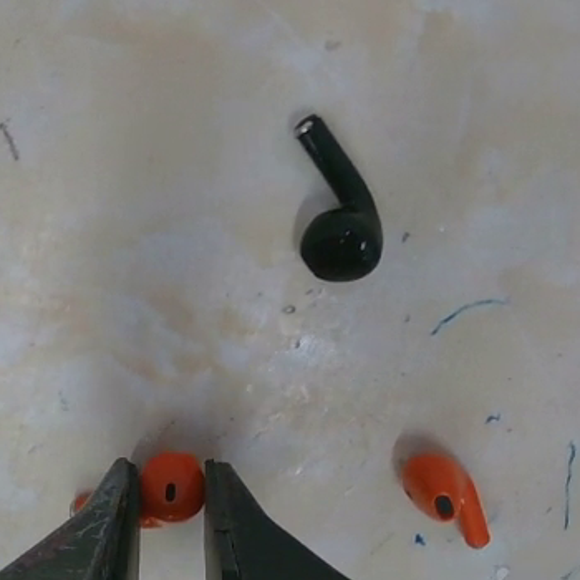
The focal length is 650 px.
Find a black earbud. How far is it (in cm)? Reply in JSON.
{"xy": [340, 246], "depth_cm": 12.8}
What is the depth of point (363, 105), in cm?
12.9
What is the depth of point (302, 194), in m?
0.134
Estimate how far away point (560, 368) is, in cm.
15.0
